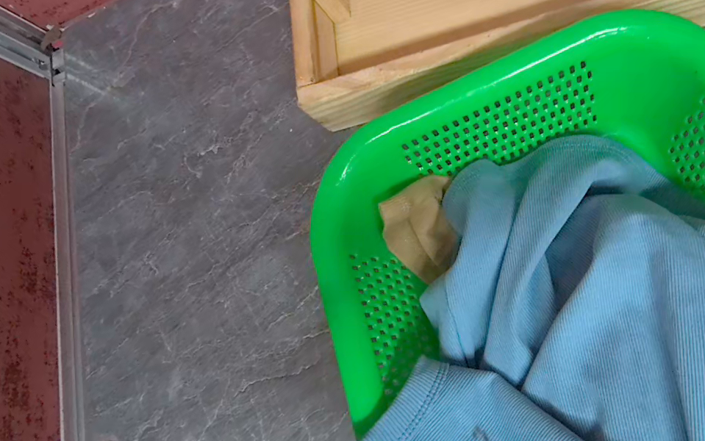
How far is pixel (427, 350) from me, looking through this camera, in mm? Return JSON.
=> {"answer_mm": 344}
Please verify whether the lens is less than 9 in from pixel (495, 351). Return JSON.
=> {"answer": false}
